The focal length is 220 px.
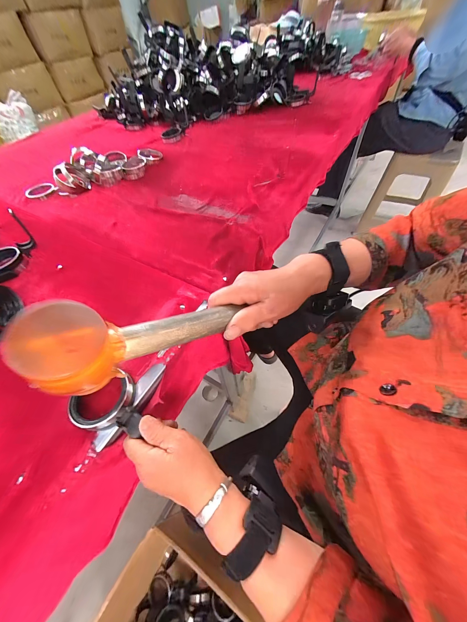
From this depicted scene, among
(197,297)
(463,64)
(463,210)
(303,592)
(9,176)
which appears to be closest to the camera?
(303,592)

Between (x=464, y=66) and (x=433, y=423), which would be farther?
(x=464, y=66)

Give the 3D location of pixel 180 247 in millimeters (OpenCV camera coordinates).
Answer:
(-101, -123, 421)

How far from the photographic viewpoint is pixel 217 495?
21.5 centimetres

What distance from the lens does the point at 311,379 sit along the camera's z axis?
34.3cm

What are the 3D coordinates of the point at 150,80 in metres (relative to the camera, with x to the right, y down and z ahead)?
(-0.315, -0.872, 0.825)

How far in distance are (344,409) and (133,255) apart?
0.426m

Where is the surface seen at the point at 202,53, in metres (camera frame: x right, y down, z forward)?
(-0.119, -0.979, 0.827)

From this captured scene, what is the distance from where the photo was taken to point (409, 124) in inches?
41.87

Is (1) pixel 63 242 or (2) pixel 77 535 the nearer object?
(2) pixel 77 535

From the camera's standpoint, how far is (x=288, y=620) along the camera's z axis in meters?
0.169

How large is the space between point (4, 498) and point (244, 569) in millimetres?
251

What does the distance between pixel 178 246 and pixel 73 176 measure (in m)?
0.444

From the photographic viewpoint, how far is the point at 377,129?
3.568ft

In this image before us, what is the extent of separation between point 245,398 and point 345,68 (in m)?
1.751

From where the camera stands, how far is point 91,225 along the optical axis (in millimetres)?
497

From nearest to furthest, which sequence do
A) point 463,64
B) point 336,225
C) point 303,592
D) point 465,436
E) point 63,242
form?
point 465,436, point 303,592, point 63,242, point 463,64, point 336,225

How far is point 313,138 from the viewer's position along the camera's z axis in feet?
2.301

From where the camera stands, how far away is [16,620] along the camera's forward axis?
230 millimetres

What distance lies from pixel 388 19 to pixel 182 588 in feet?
10.207

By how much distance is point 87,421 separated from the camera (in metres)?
0.248

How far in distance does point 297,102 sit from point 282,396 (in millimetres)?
1192

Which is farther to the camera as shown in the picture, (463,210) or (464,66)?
(464,66)
